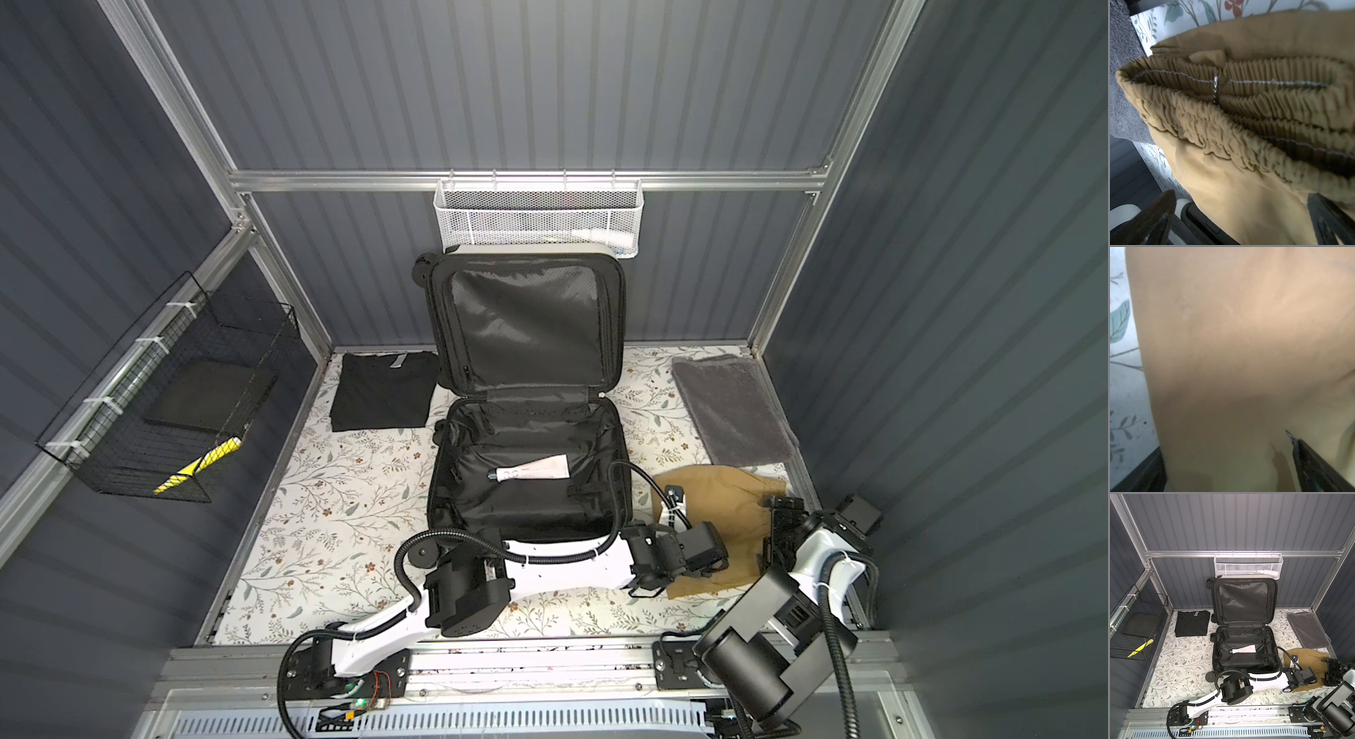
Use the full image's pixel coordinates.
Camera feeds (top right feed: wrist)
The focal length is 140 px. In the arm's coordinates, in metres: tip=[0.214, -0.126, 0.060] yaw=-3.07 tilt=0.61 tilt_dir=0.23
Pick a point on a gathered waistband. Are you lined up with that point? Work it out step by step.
Gathered waistband: at (1244, 127)
Where the gripper would land if lowered vertically: (1262, 165)
Gap right in the picture ≈ -0.009 m
Gap up in the picture ≈ 0.042 m
Picture right, in the arm's axes = (cos(yaw), sin(yaw)) = (cos(-3.07), sin(-3.07)) = (-0.997, -0.072)
Picture up, in the arm's axes = (-sin(yaw), cos(yaw)) = (0.072, -0.997)
Move = gap right × picture right + gap up × picture up = -0.009 × (-0.997, -0.072) + 0.042 × (0.072, -0.997) = (0.012, -0.041) m
Target = tip + move = (0.214, -0.126) + (0.012, -0.041) = (0.226, -0.167) m
Length of the move = √(0.012² + (-0.041)²) = 0.043 m
Lined up (within 0.02 m)? 0.043 ≥ 0.02, so no
